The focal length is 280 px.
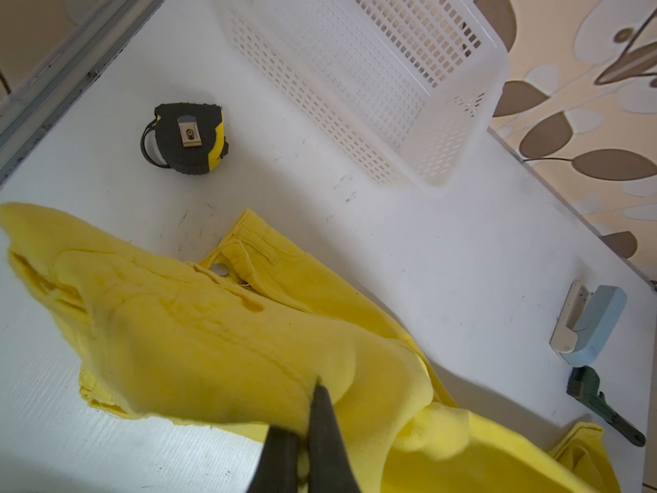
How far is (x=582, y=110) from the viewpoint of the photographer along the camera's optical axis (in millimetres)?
481

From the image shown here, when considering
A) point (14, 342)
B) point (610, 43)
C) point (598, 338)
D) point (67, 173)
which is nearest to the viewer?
point (14, 342)

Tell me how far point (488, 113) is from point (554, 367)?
0.444 metres

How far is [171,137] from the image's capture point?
27.1 centimetres

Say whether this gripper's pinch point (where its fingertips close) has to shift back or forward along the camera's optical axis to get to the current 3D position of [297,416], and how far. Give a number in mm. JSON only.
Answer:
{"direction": "back", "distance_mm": 23}

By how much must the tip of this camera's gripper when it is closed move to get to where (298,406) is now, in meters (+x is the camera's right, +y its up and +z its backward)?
(0.001, 0.011, 0.021)

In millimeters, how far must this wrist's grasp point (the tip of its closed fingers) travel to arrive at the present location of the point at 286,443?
27

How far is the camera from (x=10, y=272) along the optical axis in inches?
8.92

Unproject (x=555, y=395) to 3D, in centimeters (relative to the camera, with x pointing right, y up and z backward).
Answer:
(39.6, -24.5, -52.3)

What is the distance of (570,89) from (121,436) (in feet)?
2.399

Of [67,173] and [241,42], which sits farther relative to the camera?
[241,42]

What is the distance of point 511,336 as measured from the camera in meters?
0.495

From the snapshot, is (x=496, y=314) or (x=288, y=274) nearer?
(x=288, y=274)

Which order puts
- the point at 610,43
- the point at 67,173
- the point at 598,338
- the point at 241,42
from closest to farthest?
the point at 67,173 → the point at 241,42 → the point at 610,43 → the point at 598,338

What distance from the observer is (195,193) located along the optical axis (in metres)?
0.304

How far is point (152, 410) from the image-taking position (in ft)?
0.258

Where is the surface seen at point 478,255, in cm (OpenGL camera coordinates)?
(25.0, -1.5, -48.7)

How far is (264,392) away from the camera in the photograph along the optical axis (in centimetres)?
7.5

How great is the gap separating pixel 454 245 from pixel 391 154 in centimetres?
23.5

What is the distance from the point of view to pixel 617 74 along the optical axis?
1.395 ft

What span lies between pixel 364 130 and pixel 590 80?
0.400 m

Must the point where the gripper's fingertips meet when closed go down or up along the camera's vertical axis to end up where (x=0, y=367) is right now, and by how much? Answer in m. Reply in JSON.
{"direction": "down", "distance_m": 0.049}

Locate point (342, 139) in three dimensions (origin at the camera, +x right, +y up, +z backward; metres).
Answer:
(0.016, 0.126, -0.349)

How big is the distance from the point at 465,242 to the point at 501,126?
0.244 metres

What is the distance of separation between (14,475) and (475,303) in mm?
576

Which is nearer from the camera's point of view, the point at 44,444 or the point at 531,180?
the point at 44,444

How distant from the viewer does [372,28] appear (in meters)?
0.434
